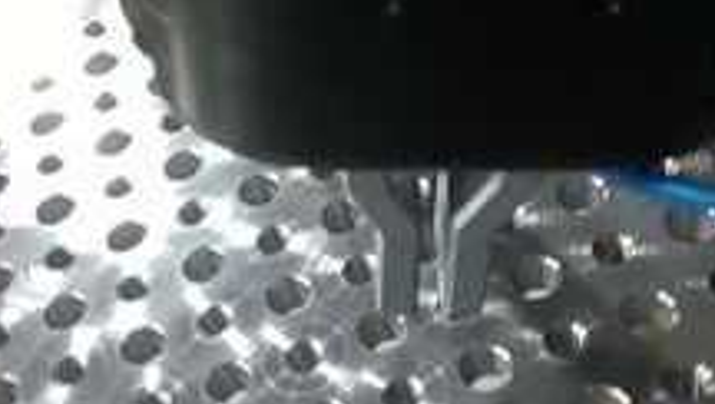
The distance from the camera to the spot at (196, 226) comes out to two hundred one millimetres.
Measured from the camera, the spot at (127, 77) is two hundred thirty-six millimetres away.
Measured point to point, the spot at (124, 389) and the spot at (81, 286) are twenty-eight millimetres apart.
